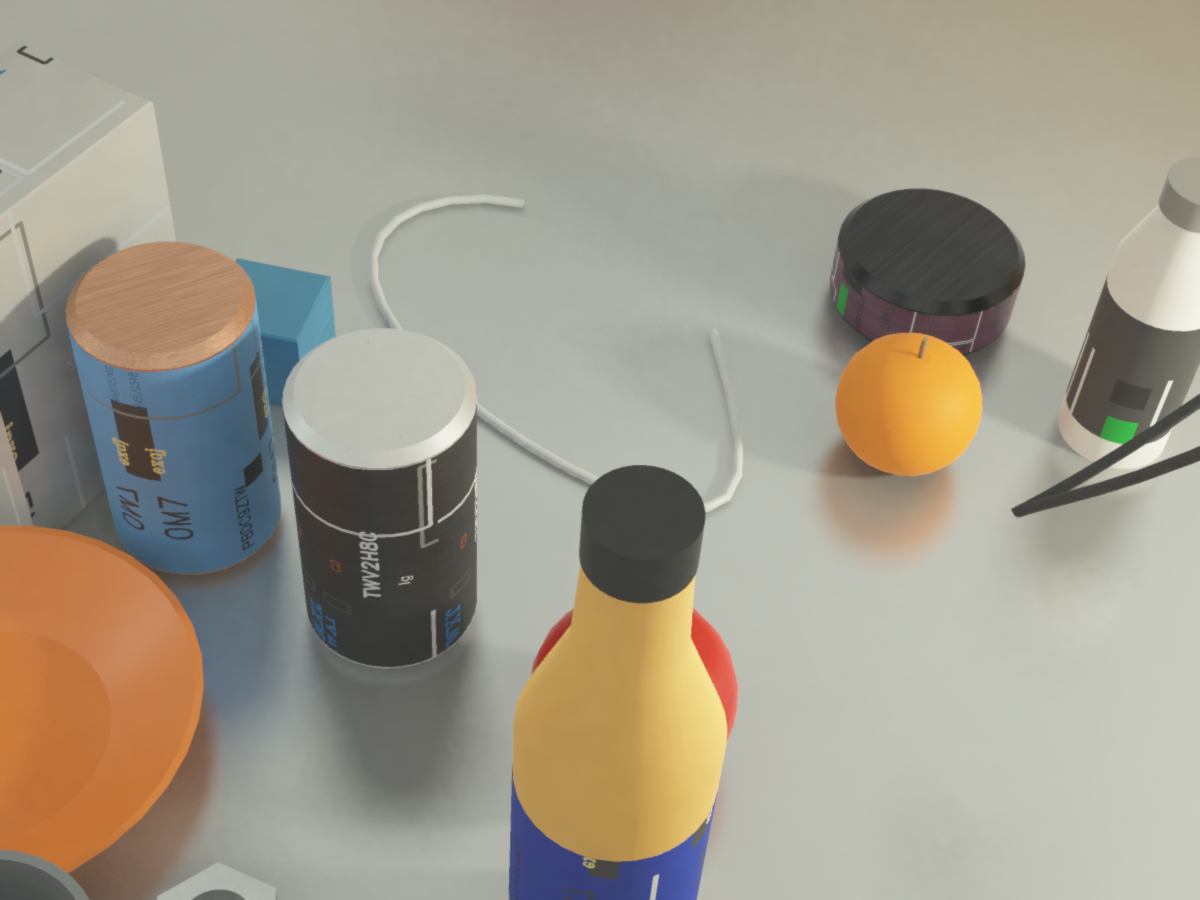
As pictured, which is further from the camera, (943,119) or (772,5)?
(772,5)

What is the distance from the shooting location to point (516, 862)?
531 millimetres

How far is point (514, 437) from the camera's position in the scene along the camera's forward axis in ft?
2.459

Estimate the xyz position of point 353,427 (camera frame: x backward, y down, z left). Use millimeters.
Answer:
(-588, -7, 82)

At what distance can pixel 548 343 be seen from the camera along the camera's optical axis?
2.603 ft

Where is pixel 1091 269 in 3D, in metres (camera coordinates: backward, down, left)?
(-0.846, -0.086, -0.235)

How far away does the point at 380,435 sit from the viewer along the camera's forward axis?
58.6 centimetres

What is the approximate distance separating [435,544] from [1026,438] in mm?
287

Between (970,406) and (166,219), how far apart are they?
0.328 meters

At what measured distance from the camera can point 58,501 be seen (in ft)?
2.288

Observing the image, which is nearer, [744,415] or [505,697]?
[505,697]

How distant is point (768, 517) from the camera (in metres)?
0.732

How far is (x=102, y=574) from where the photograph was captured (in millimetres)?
670

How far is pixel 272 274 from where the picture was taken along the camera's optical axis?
2.470ft

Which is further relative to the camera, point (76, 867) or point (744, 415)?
point (744, 415)

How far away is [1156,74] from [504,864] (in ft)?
1.932

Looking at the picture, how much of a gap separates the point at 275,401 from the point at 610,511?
1.185ft
